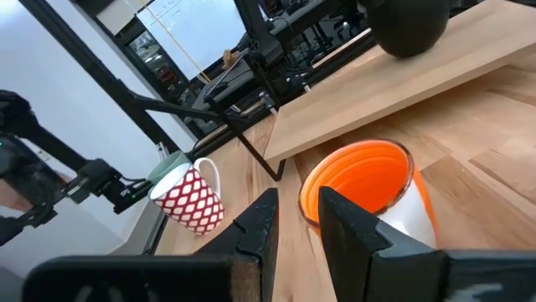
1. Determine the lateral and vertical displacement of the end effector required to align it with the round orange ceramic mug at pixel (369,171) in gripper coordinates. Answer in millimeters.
71 to the right / 41 down
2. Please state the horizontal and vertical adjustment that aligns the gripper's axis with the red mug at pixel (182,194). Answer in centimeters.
14.9 to the left / 15.0 down
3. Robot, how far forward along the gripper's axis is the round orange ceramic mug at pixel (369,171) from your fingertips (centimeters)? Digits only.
11.4
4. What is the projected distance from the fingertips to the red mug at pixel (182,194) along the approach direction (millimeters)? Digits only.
269
